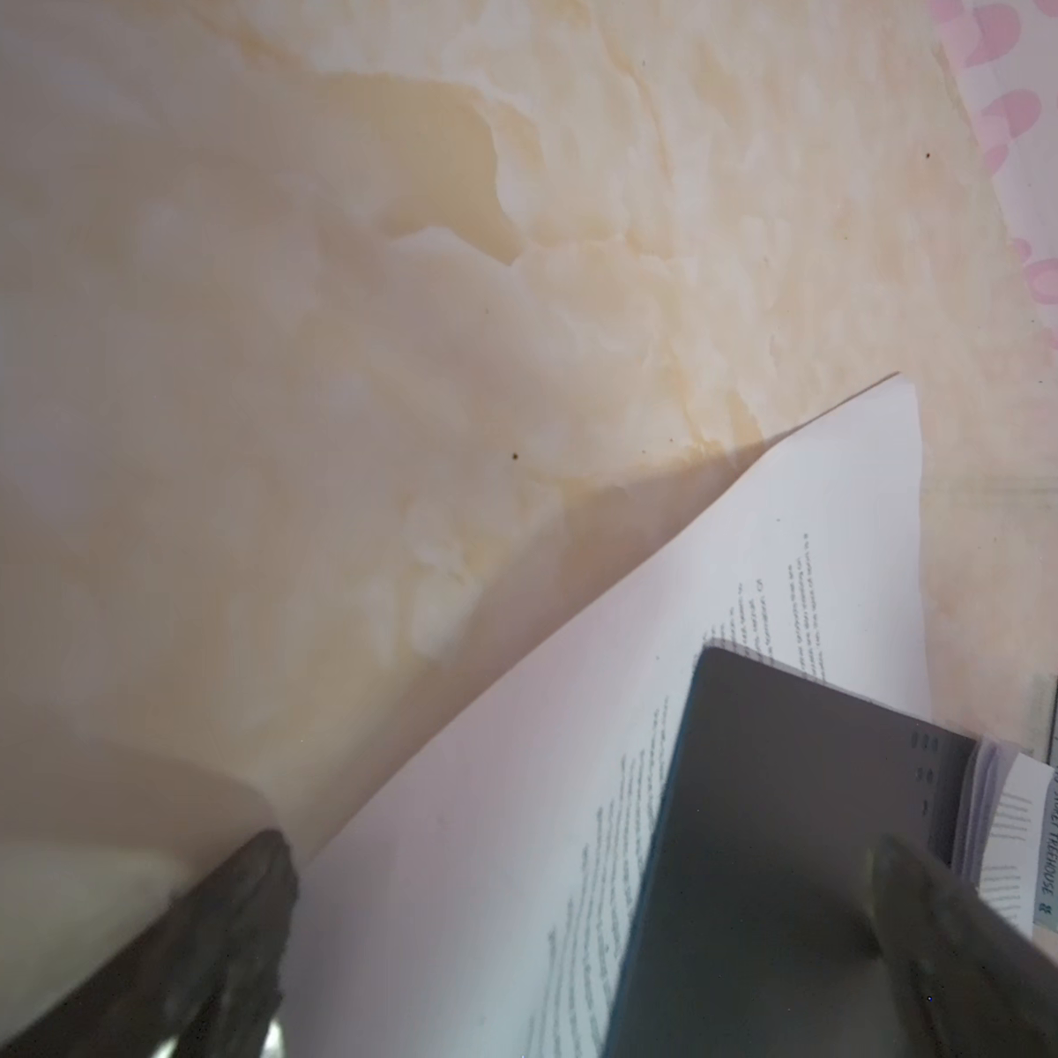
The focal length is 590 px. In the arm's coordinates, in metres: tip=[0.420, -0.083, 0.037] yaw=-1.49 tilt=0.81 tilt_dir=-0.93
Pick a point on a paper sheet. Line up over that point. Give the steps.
Paper sheet: at (470, 894)
Going straight down, the gripper lands at: (453, 786)
Error right in the picture ≈ 0.003 m
Error up in the picture ≈ -0.022 m
Picture right, in the arm's axes = (cos(yaw), sin(yaw)) = (cos(-1.49), sin(-1.49)) = (0.081, -0.997)
Picture up, in the arm's axes = (-sin(yaw), cos(yaw)) = (0.997, 0.081)
Move = error right × picture right + error up × picture up = 0.003 × (0.081, -0.997) + (-0.022) × (0.997, 0.081) = (-0.022, -0.005) m
Goal = tip + move = (0.420, -0.083) + (-0.022, -0.005) = (0.398, -0.088) m
Distance to move = √((-0.022)² + (-0.005)²) = 0.023 m
Lined up before the move (within 0.02 m)? 0.023 ≥ 0.02, so no
